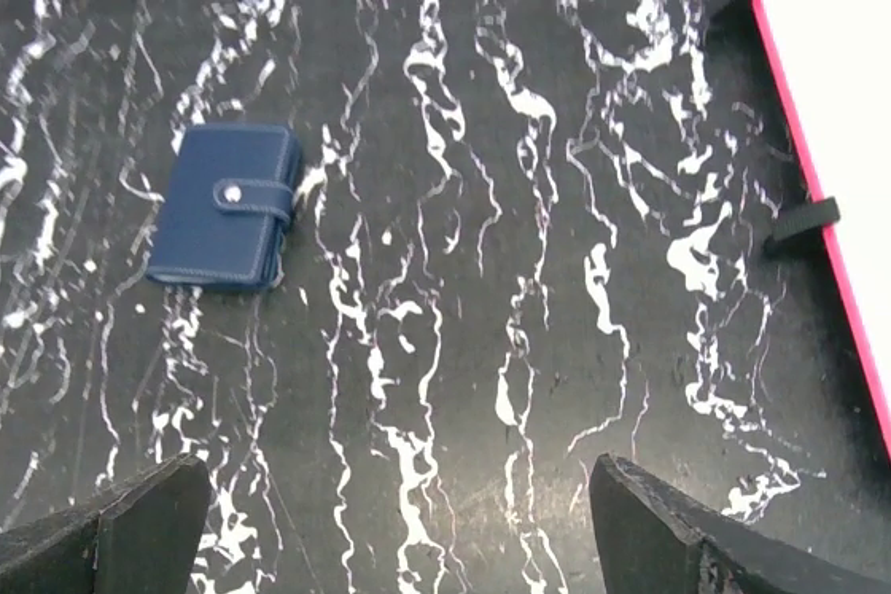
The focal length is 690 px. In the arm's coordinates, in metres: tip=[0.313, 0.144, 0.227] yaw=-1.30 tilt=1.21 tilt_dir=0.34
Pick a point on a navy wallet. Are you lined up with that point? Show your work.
Navy wallet: at (225, 214)
Where the gripper would land, going straight down: (482, 558)
Error right in the image ≈ -0.142 m
Error up in the image ≈ 0.195 m
Image right, in the arm's axes = (cos(yaw), sin(yaw)) = (cos(-1.30), sin(-1.30)) = (0.267, -0.964)
Image up, in the arm's axes = (-sin(yaw), cos(yaw)) = (0.964, 0.267)
Move = error right * image right + error up * image up = -0.142 * (0.267, -0.964) + 0.195 * (0.964, 0.267) = (0.150, 0.189) m
Target = tip + move = (0.313, 0.144) + (0.150, 0.189) = (0.463, 0.333) m
Length of the move = sqrt(0.150^2 + 0.189^2) = 0.241 m
Lined up (within 0.02 m)? 0.241 >= 0.02, so no
